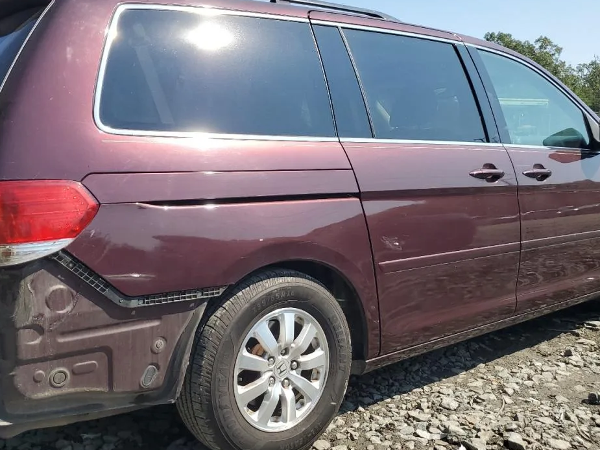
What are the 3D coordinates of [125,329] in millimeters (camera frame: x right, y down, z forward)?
(-606, 362, 2015)

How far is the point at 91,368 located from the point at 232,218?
2.38 feet

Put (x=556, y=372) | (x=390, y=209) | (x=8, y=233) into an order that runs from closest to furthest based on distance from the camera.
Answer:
(x=8, y=233)
(x=390, y=209)
(x=556, y=372)

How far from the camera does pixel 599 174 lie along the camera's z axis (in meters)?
4.05

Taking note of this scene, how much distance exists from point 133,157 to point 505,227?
217 centimetres

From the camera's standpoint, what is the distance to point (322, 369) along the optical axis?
2522 mm

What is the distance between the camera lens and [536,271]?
11.7 feet

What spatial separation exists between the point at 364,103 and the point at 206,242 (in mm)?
1185

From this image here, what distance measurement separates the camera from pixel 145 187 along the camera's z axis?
2.03 m

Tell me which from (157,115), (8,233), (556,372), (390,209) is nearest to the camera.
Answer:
(8,233)

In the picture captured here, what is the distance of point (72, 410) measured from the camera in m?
1.99

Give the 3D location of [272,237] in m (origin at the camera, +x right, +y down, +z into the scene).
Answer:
(-0.11, 0.05, 2.31)

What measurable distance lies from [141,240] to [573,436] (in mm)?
2125

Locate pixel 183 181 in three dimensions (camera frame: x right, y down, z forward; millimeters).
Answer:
(-421, -159, 2114)

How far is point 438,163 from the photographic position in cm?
301

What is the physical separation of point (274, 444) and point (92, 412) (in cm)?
75

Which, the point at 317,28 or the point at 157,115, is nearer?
the point at 157,115

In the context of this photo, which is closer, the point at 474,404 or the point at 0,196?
the point at 0,196

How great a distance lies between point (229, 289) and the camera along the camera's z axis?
226 cm

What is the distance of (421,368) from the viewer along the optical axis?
355 centimetres

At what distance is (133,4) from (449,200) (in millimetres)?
1761

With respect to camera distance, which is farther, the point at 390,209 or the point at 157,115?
the point at 390,209

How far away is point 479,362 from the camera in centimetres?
367
